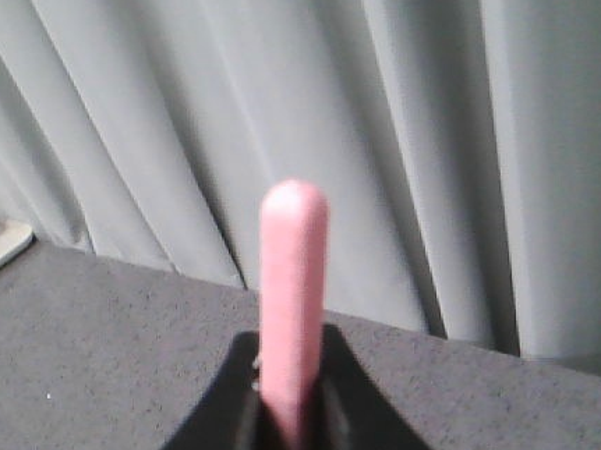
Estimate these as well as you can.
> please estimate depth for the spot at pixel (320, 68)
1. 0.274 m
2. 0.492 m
2
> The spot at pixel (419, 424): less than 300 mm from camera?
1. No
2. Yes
1
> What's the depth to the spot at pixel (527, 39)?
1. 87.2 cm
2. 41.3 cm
2
